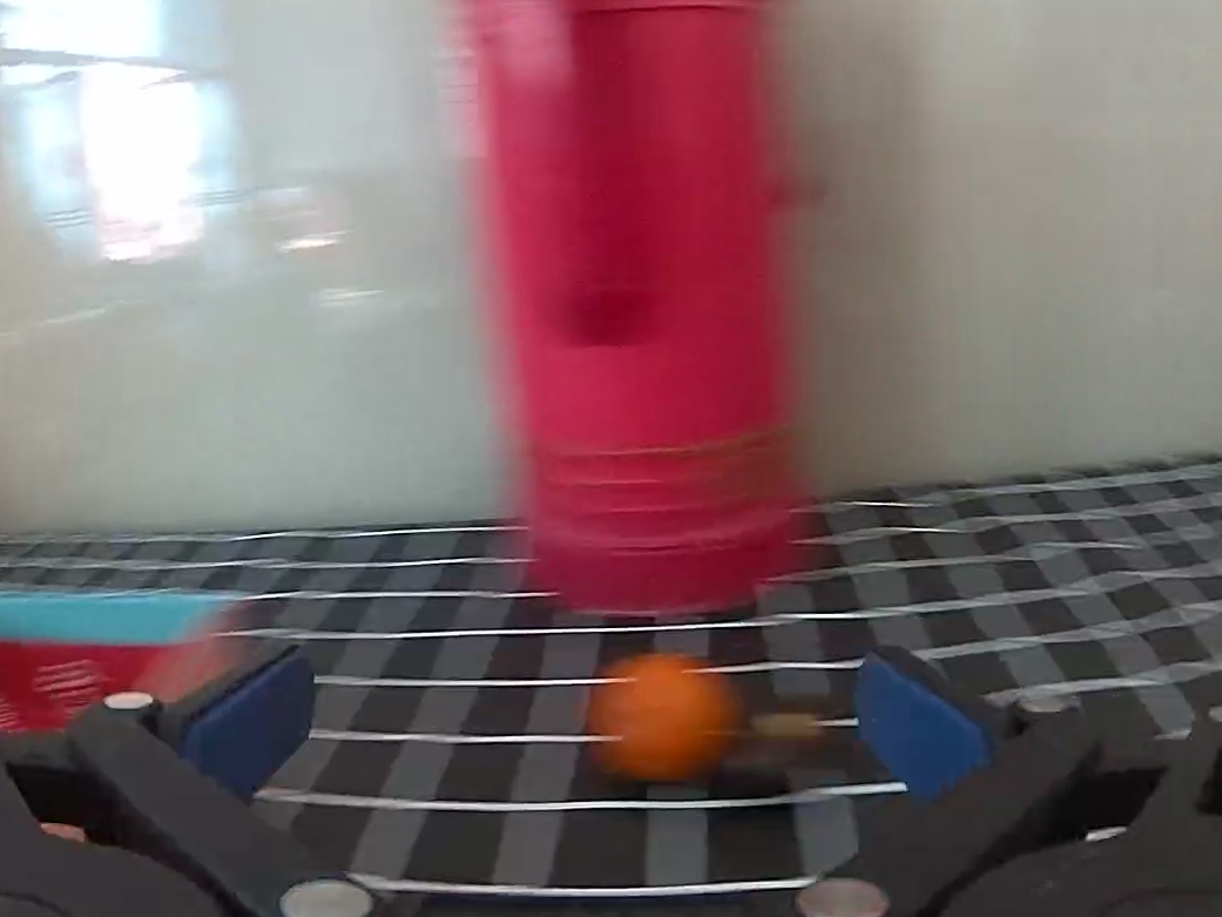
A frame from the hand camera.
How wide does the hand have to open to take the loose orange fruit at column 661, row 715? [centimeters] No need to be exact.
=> That'd be about 5 cm.
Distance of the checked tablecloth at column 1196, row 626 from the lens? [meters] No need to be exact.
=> The checked tablecloth at column 1196, row 626 sits about 0.30 m away.
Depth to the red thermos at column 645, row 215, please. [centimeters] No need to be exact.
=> Approximately 33 cm.
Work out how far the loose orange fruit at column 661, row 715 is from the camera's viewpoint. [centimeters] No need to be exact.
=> It's about 26 cm away.
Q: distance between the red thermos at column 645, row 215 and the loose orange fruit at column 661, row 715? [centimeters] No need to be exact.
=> Somewhere around 19 cm.
